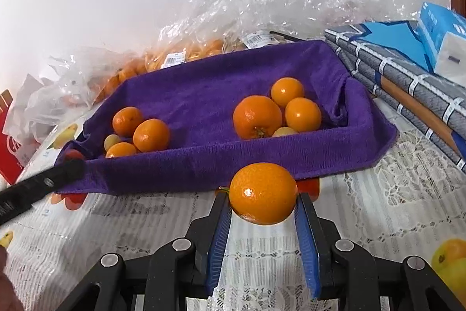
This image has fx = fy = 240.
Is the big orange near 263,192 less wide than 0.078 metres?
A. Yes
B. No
A
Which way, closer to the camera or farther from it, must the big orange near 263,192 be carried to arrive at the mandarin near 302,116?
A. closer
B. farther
B
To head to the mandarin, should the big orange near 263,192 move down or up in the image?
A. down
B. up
B
